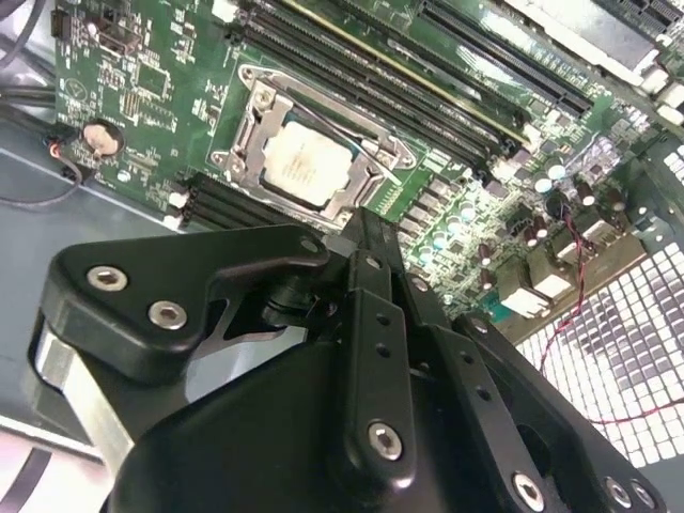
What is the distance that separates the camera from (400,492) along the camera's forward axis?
0.06 m

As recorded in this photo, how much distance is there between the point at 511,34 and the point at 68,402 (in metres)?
0.20

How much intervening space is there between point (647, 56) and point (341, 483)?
0.14m

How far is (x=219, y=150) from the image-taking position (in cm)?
24.7

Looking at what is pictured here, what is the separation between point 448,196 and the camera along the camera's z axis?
9.59 inches

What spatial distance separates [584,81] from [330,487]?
0.21 m

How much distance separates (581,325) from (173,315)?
0.22 meters

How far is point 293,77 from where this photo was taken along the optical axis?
0.21 metres

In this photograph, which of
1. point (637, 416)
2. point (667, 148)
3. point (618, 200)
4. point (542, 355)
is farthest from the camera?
point (542, 355)

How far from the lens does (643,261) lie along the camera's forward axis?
0.679 feet

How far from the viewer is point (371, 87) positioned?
0.20 metres

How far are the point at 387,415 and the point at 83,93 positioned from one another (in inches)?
10.03

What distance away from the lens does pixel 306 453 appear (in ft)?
0.21

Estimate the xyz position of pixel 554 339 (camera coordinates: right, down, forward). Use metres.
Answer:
(0.120, 0.048, 0.236)

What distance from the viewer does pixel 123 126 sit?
0.25 metres

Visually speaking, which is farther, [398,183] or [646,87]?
[398,183]

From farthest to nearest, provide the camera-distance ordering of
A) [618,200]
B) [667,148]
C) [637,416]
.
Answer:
[618,200] → [667,148] → [637,416]

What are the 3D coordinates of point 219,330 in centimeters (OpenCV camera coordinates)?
(-2.8, 1.8, 9.8)

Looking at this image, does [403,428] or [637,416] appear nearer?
[403,428]

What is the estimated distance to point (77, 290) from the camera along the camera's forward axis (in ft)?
0.22

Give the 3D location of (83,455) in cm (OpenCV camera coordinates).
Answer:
(-11.4, 9.0, 18.6)

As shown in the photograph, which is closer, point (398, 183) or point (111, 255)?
point (111, 255)

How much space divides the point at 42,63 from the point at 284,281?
0.24 meters
